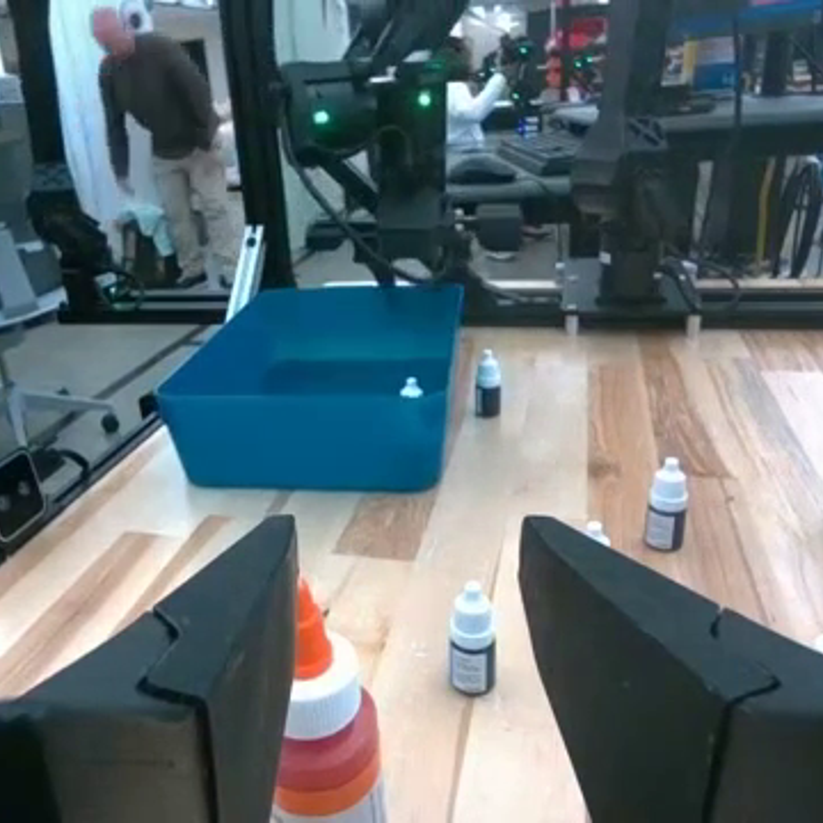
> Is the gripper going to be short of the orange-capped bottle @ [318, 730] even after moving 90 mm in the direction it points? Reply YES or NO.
NO
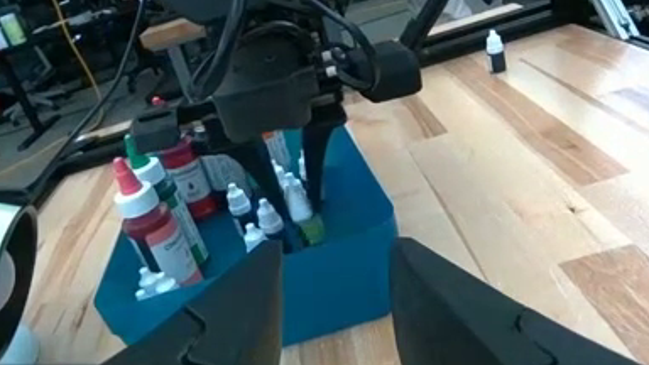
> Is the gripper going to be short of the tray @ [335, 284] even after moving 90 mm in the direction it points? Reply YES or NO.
YES
